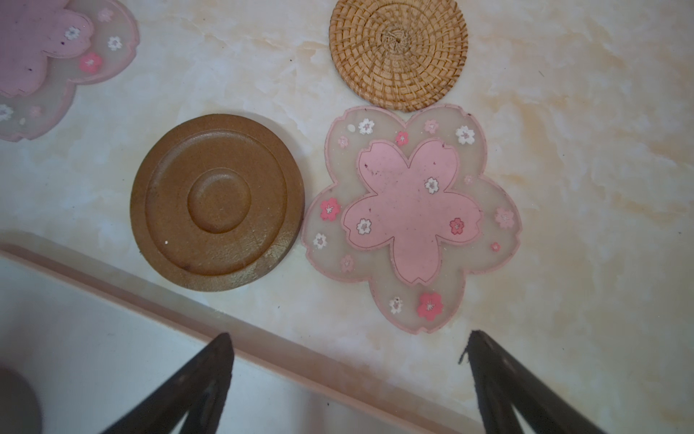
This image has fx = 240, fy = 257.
Grasp planning: width of the brown round disc?
Answer:
11.1 cm.
From where this photo was taken, how far away is the pink flower-shaped mat?
Answer:
17.4 cm.
Width of the pink flower-shaped mat please.
Answer:
14.9 cm.
Depth of the woven tan rattan round from the viewer?
Answer:
18.8 cm.
